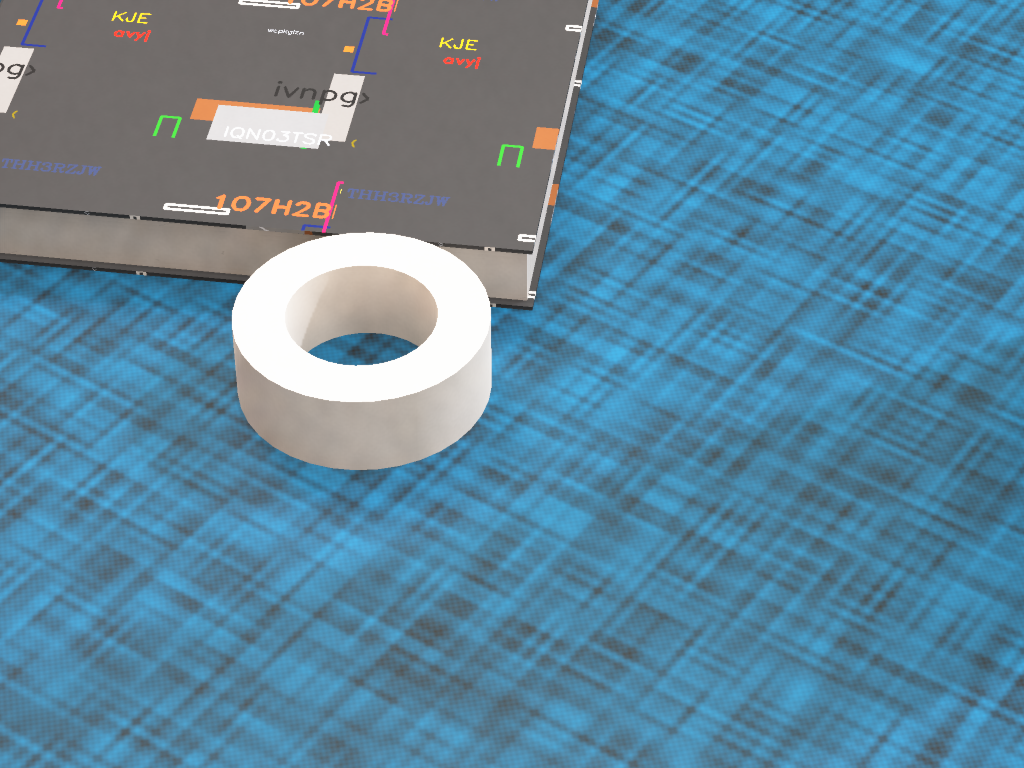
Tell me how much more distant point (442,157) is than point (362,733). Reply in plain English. Just about 103 millimetres.
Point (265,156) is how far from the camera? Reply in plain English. 680 millimetres.
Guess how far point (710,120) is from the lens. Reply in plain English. About 716 millimetres.
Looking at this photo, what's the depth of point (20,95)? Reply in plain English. It's roughly 697 millimetres from the lens.
